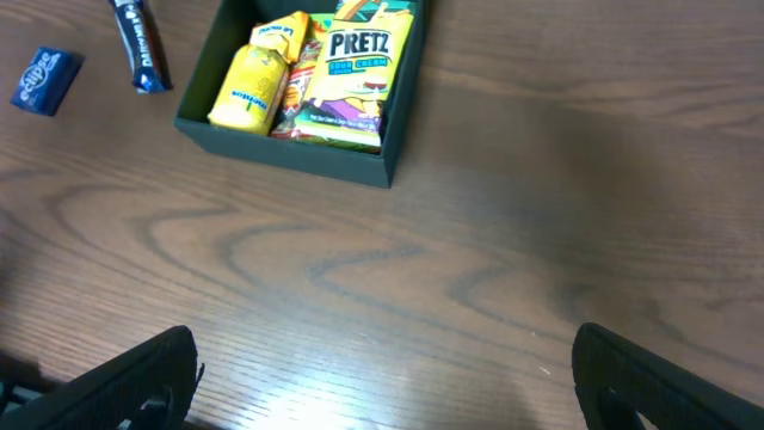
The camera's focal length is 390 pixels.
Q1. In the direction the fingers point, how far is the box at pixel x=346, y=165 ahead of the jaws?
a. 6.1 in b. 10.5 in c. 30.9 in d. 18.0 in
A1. b

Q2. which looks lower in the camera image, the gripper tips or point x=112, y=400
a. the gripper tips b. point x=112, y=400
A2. b

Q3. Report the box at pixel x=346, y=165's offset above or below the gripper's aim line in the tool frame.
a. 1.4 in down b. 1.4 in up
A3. a

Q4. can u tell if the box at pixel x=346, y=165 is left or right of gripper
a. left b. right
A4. a

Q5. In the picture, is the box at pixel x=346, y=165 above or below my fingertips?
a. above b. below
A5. a

